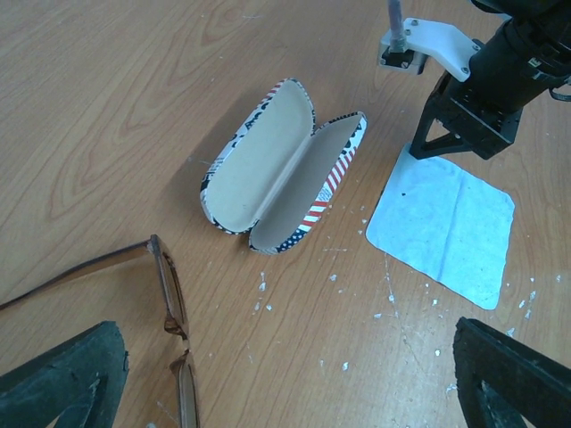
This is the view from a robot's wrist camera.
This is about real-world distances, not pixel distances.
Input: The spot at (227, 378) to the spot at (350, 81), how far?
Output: around 13.1in
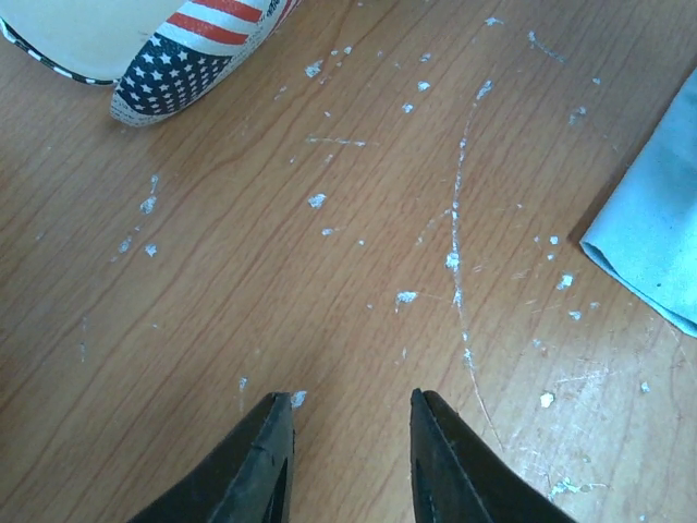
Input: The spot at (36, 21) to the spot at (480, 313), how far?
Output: around 7.0in
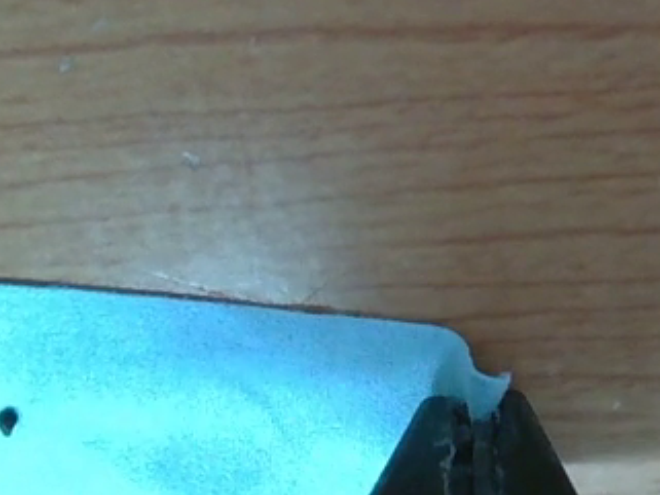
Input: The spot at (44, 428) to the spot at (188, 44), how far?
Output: around 2.2in
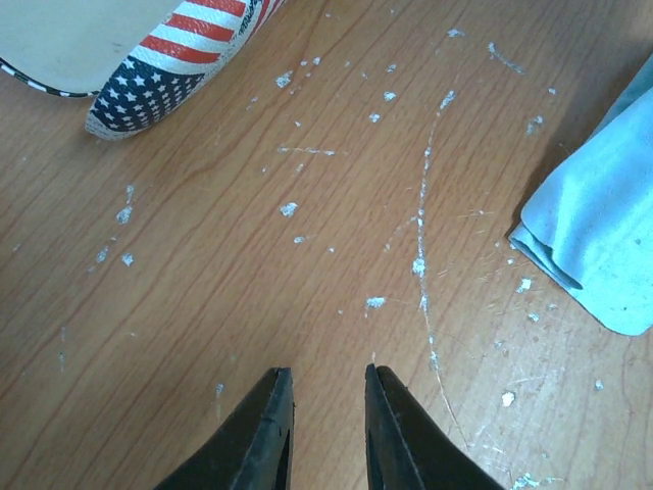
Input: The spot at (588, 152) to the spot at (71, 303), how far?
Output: around 7.9in
